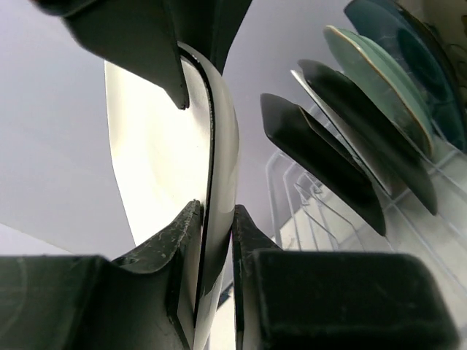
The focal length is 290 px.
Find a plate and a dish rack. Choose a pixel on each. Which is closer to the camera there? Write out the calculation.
Plate: at (290, 127), depth ≈ 29.9 cm
Dish rack: at (323, 224), depth ≈ 45.5 cm
Depths: 29.9 < 45.5
Answer: plate
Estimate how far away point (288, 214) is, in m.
0.57
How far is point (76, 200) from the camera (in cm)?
55.0
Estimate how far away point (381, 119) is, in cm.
27.2
